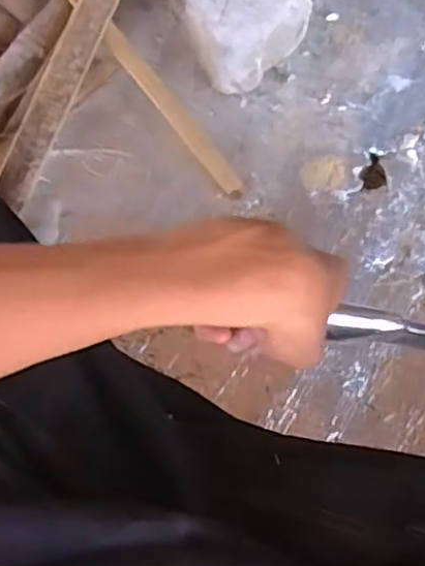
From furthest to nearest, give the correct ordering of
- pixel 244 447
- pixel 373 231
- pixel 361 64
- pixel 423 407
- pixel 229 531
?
pixel 361 64, pixel 373 231, pixel 423 407, pixel 244 447, pixel 229 531

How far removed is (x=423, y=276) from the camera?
67.0 centimetres

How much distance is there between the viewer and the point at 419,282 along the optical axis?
0.666m

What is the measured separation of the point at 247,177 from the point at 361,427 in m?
0.272

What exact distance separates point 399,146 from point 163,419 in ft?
1.299

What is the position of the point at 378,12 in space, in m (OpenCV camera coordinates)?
(0.183, -0.296, 0.795)

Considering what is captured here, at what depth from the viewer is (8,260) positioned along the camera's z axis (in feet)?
1.110

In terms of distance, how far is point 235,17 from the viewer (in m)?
0.693

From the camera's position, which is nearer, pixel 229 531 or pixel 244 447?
pixel 229 531

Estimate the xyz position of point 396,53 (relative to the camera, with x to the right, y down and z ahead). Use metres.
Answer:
(0.198, -0.246, 0.773)

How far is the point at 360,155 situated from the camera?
2.379 ft

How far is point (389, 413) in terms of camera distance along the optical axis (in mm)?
611

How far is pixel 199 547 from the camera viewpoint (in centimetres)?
40.4

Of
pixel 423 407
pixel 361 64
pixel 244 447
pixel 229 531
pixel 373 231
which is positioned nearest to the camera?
pixel 229 531

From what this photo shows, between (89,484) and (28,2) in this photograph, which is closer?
(89,484)

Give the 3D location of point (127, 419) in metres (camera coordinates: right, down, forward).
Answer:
(-0.060, 0.097, 0.496)

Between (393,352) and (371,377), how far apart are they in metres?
0.033

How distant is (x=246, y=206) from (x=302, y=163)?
7.4cm

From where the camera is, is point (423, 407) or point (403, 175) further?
point (403, 175)

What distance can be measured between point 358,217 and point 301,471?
287mm

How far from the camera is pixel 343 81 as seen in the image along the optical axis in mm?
762

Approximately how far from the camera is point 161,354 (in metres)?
0.647

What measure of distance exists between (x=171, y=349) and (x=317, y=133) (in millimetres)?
274
